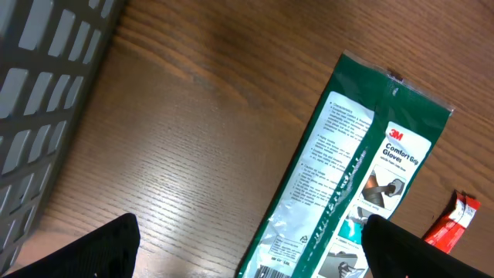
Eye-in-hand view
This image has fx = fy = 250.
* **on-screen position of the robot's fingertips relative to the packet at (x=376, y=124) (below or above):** below
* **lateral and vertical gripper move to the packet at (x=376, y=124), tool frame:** 13 cm right, 3 cm down
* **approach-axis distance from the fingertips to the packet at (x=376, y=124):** 17 cm
